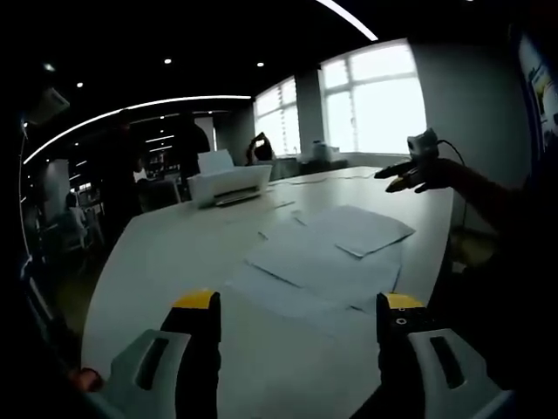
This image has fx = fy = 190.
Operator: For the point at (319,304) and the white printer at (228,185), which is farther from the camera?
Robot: The white printer at (228,185)
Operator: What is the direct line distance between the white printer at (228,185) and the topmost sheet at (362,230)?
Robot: 66.1 cm
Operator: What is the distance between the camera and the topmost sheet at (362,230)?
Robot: 42.9 cm
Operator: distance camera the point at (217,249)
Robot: 39.6 cm
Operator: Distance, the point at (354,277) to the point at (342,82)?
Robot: 305.5 cm
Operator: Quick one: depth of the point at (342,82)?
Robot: 235.3 cm
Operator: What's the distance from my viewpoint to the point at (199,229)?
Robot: 52.8 cm
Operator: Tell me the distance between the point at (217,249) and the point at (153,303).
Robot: 20.5 cm
